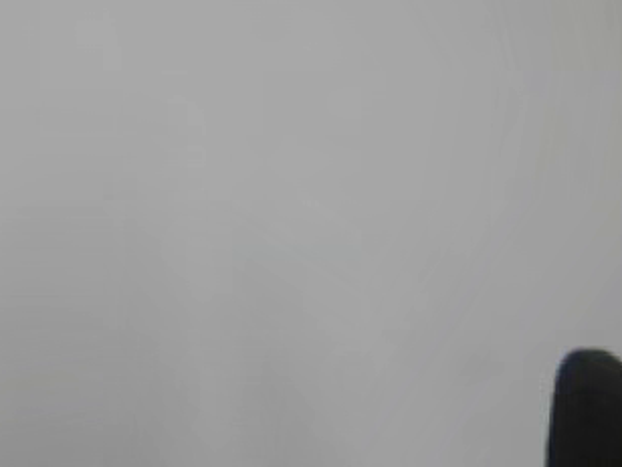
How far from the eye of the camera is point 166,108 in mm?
463

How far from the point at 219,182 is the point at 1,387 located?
126 millimetres

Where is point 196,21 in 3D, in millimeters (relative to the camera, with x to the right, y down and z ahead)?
(-59, -109, 502)

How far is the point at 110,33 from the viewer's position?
19.49 inches

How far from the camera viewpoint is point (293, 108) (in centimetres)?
46.4

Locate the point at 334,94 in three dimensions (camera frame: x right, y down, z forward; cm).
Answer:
(1.1, -6.6, 47.0)

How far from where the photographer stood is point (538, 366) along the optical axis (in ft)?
1.263

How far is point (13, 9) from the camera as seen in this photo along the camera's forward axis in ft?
1.658

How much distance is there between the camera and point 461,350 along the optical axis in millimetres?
388

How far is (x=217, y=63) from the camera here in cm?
48.3

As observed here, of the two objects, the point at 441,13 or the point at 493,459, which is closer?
the point at 493,459

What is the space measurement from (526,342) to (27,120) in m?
0.243

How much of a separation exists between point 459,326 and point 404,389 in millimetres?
36

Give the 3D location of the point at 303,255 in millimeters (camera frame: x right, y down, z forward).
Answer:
(-3, 9, 413)

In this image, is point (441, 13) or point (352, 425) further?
point (441, 13)

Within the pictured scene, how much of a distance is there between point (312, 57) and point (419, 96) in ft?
0.186

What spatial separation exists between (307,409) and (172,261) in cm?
8.5

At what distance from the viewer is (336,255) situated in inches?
16.26

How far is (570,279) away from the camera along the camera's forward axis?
40.9cm

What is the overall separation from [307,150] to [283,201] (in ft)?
0.105
